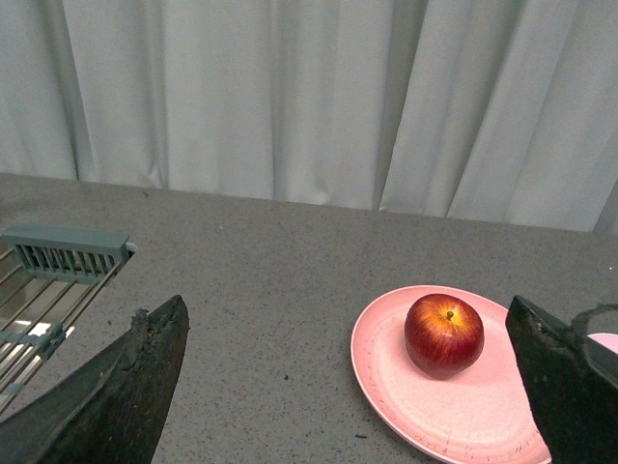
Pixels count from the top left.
Is the plate @ 470,418 down or up from the apple, going by the image?
=> down
Which sideways move, left or right, lines the gripper up with the apple?
=> right
Which sideways direction, as seen in the image, moves the gripper toward the plate @ 470,418?
=> right
